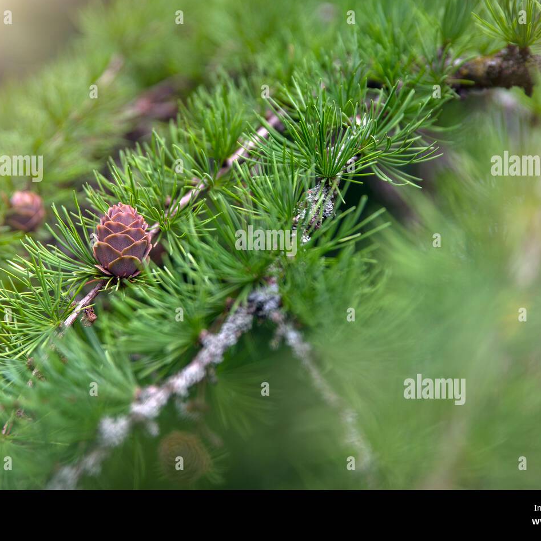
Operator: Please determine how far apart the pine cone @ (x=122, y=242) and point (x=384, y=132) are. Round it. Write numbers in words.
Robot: Twelve centimetres.
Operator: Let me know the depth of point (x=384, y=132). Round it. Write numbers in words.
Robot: Twenty-three centimetres.
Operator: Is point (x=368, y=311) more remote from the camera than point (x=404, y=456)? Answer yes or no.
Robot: No.
